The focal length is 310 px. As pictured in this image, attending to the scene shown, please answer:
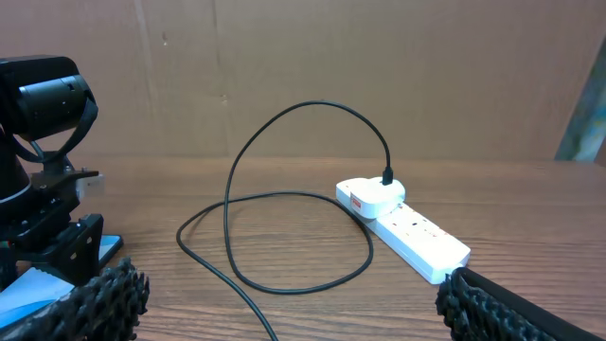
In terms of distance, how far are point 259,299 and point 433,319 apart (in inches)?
6.66

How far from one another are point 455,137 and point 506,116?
0.098 meters

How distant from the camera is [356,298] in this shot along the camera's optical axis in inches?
12.26

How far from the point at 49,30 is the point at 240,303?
60.8 cm

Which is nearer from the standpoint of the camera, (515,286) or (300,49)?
(515,286)

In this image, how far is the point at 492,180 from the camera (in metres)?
0.537

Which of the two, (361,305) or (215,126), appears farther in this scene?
(215,126)

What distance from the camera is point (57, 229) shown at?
0.895ft

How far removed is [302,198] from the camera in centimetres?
48.6

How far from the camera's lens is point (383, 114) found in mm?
594

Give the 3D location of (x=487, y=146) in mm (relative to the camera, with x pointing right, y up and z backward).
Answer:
(376, 46, -614)

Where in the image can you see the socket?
[416,232]

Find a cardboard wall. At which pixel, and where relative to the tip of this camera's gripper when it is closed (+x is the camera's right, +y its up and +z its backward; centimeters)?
(283, 57), offset (-3.0, 23.8, -46.2)

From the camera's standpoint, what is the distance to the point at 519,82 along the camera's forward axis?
21.97 inches

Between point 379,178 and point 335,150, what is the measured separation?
21.0cm

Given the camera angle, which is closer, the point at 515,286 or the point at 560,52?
the point at 515,286

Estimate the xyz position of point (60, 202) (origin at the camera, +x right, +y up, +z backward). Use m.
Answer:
(-0.220, -0.030, -0.279)

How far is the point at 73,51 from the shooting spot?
1.861 feet

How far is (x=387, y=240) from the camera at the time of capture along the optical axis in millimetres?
382
